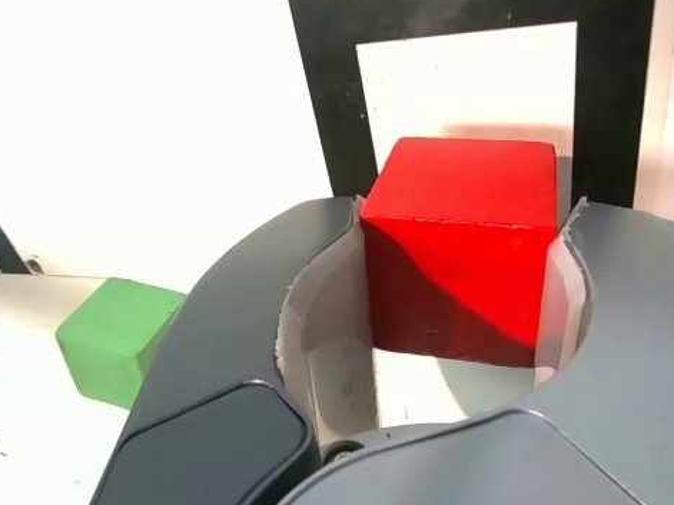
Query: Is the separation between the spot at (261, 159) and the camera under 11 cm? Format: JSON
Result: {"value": false}
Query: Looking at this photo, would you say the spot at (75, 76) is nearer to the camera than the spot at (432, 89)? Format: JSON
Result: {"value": false}
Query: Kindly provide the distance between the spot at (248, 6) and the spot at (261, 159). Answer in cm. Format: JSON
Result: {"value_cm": 5.1}
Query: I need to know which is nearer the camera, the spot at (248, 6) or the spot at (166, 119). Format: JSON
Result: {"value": "spot at (248, 6)"}
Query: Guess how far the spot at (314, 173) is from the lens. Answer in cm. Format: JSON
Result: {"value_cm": 19.6}
